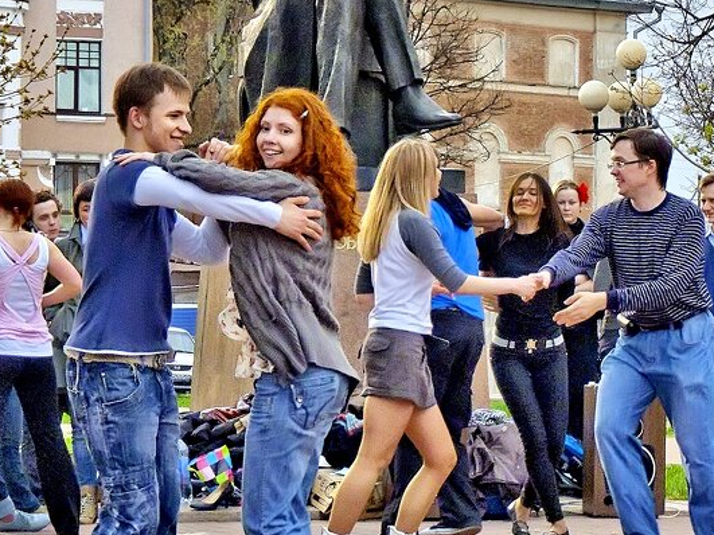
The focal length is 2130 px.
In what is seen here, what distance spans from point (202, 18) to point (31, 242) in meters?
49.3

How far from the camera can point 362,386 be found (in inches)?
495

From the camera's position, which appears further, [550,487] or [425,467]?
[550,487]

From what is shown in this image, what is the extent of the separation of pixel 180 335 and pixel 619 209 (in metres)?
26.5

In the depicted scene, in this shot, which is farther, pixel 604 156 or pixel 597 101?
pixel 604 156

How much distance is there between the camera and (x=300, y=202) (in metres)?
6.73

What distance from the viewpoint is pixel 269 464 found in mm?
6751

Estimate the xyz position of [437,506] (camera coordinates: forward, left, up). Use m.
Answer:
(11.34, -0.43, -1.26)

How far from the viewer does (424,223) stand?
27.7 feet

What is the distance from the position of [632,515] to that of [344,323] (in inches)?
131

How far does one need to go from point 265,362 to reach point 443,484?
3.41 metres

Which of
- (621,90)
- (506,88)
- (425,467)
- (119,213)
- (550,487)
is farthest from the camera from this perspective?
(506,88)

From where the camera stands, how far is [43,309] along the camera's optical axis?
11.9 m

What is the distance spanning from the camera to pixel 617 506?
31.7ft

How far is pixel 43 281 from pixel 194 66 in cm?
4908

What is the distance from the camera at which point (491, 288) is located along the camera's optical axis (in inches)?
312

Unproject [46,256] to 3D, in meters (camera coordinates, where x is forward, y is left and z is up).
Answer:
(11.40, 1.64, 0.06)

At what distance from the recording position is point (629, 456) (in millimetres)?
9618

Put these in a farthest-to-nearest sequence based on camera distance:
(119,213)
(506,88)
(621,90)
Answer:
(506,88) > (621,90) > (119,213)

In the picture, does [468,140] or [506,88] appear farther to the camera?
[506,88]

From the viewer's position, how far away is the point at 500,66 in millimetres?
70421

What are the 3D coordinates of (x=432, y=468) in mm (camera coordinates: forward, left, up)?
(9147, -323, -860)

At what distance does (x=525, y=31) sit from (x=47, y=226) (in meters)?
60.0
